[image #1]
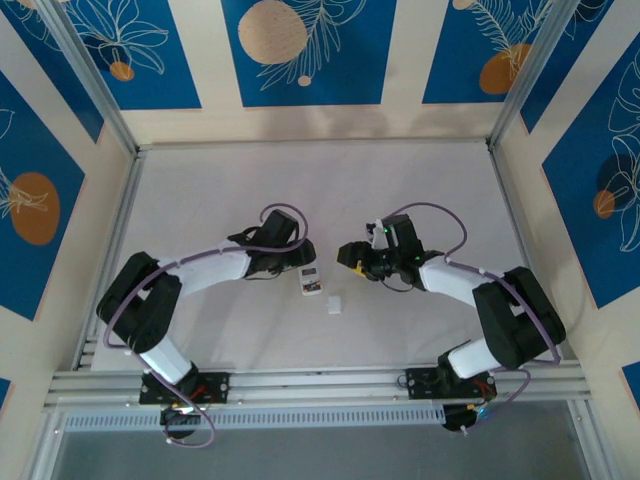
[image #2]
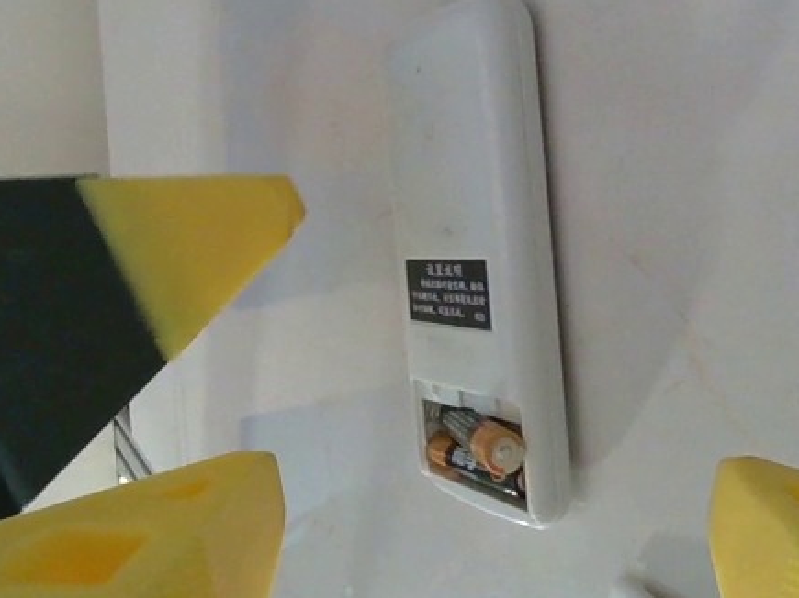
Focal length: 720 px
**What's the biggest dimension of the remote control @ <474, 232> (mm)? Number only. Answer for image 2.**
130

